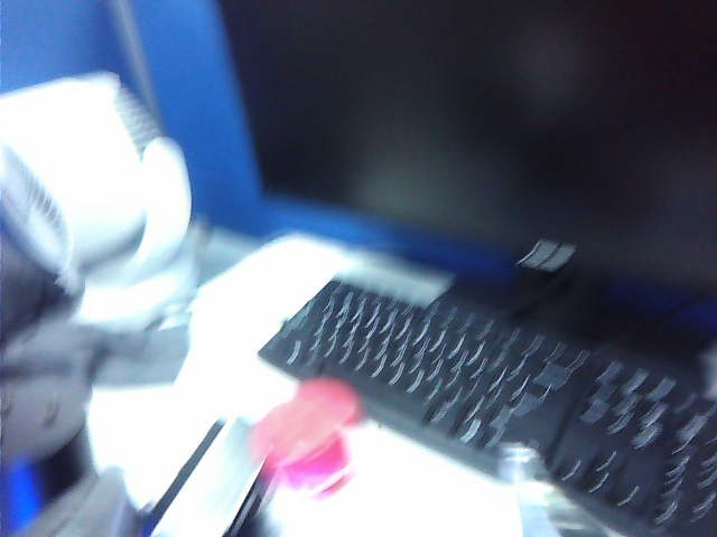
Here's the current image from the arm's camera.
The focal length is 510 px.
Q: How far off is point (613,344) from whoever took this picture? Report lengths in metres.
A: Approximately 0.480 m
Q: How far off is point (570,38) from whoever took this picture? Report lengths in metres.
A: Approximately 0.316 m
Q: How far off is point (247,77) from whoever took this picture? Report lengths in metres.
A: Approximately 0.479 m
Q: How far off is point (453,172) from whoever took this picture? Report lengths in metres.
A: Approximately 0.410 m
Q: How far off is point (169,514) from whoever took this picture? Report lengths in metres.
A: Approximately 0.188 m
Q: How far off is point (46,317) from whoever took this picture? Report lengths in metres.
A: Approximately 0.545 m
